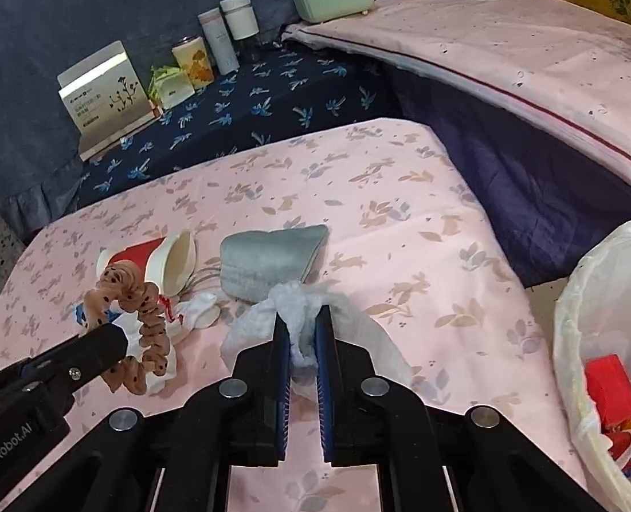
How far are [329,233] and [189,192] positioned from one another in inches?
8.08

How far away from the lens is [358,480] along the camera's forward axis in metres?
0.173

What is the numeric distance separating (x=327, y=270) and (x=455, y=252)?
10.1 cm

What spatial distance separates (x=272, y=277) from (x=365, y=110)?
23.83 inches

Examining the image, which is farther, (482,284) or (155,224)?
(155,224)

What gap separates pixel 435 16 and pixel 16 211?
3.840ft

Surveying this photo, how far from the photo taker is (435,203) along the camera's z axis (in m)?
0.295

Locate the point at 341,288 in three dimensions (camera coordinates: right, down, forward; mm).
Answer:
(19, 25, 268)

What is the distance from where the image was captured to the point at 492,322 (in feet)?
0.691

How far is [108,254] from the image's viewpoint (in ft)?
0.968

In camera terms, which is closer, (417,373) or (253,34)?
(417,373)

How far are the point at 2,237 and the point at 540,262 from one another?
1.242 meters

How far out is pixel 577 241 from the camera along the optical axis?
0.528 meters

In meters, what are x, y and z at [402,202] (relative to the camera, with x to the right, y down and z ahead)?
(0.077, -0.047, 0.307)

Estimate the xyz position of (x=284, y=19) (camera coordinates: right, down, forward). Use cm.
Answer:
(-8.3, -66.4, 83.8)

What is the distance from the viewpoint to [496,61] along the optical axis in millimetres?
375

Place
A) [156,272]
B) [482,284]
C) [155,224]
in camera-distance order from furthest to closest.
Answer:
[155,224] > [156,272] > [482,284]

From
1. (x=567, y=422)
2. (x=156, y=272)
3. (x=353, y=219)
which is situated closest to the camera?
(x=567, y=422)

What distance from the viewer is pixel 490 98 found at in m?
0.378

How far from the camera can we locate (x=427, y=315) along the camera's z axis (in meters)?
0.233

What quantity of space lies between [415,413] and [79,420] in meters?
0.296

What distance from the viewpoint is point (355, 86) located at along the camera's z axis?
0.702 m

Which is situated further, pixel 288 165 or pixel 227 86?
pixel 227 86
